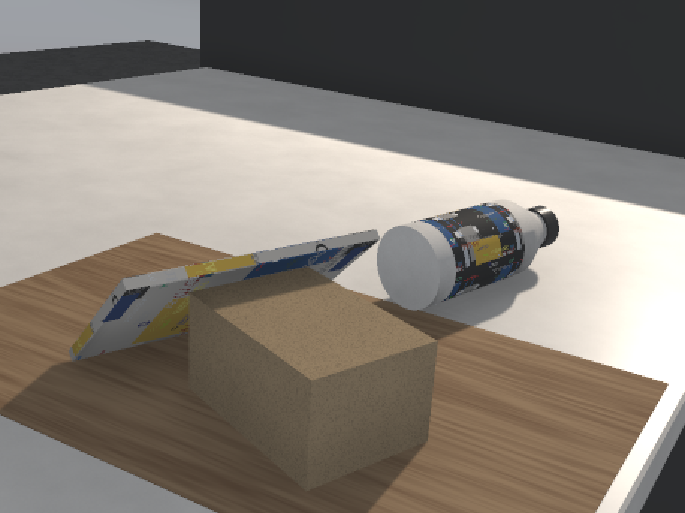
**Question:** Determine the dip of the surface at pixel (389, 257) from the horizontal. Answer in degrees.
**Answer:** 90°.

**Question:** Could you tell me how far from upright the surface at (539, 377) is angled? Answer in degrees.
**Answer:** 90°.

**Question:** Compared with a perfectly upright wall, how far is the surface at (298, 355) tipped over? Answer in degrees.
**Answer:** 90°.

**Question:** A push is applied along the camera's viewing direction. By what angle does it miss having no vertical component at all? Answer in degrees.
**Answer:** 21°.

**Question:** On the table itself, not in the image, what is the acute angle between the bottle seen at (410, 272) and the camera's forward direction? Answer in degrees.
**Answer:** 46°.

